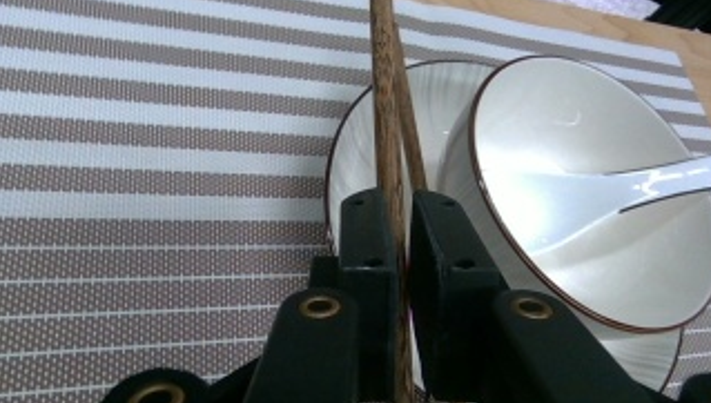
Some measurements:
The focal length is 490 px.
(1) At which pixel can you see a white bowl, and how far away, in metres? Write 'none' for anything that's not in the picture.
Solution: <629, 266>, 0.22 meters
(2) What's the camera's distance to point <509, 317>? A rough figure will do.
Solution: 0.07 meters.
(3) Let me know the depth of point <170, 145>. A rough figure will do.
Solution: 0.21 meters.
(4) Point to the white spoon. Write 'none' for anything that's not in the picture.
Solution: <683, 177>
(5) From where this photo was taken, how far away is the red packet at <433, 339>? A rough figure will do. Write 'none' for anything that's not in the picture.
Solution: none
